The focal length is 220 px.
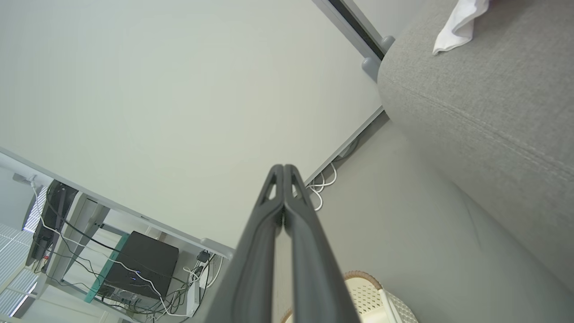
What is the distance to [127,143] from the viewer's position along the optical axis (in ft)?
2.356

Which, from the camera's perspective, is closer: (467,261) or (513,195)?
(513,195)

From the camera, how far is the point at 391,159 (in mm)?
697

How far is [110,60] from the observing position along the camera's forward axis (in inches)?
23.22

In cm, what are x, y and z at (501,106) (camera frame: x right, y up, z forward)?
(18.8, 4.7, 18.1)

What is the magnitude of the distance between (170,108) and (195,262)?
139.2 cm

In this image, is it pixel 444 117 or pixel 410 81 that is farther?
pixel 410 81

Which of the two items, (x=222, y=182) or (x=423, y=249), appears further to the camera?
(x=222, y=182)

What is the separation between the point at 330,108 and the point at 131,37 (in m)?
0.611

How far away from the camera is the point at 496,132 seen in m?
0.184

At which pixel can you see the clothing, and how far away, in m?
[457, 24], 0.213 m

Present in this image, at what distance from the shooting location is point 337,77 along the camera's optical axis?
68.8cm

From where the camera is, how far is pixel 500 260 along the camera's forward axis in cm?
37.4

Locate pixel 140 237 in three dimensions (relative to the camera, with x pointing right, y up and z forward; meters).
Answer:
(-1.343, -0.722, 2.004)

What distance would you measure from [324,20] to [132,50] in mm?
536

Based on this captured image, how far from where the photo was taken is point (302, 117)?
0.742 metres

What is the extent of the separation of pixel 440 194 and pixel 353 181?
0.957ft

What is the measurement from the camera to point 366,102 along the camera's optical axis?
74.3 centimetres
